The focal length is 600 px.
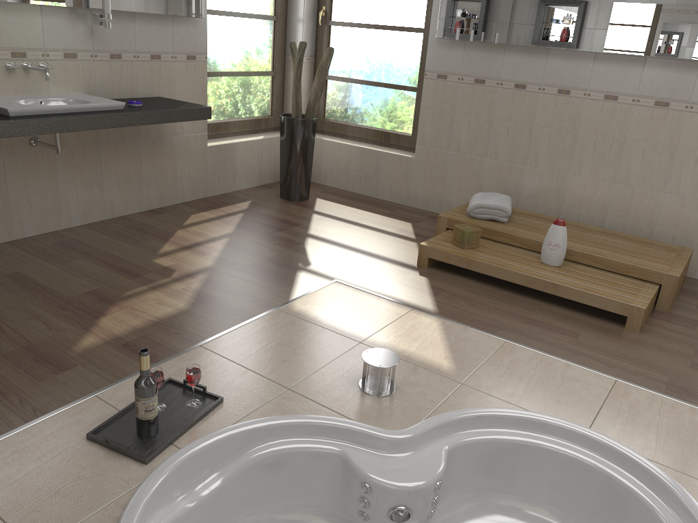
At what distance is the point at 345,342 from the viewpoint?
2.72 meters

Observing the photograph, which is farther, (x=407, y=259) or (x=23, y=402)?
(x=407, y=259)

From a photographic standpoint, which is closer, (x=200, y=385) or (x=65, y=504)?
(x=65, y=504)

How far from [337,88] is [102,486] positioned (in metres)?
4.17

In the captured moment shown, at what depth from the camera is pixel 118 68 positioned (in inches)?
150

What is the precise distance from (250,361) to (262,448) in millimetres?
482

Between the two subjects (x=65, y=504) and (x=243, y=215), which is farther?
(x=243, y=215)

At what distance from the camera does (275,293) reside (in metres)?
3.15

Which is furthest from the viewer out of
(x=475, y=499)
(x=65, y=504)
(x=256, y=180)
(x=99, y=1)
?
(x=256, y=180)

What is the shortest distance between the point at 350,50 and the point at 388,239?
194 cm

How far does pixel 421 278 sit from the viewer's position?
350cm

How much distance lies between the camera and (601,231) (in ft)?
12.9

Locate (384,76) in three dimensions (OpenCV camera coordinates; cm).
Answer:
(30, -153, 499)

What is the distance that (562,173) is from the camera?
4182 mm

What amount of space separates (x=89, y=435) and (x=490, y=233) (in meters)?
2.63

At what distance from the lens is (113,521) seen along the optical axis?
166cm

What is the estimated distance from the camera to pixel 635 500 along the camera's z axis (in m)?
2.02

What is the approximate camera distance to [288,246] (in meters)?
3.82

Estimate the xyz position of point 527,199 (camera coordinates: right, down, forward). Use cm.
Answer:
(129, -45, 437)

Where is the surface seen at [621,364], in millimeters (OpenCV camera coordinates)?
(1232, 466, 2728)

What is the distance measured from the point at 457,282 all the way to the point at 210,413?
1.79m

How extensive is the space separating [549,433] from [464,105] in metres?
2.85

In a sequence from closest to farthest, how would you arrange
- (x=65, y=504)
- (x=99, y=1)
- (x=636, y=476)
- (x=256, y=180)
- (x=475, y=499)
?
(x=65, y=504), (x=636, y=476), (x=475, y=499), (x=99, y=1), (x=256, y=180)
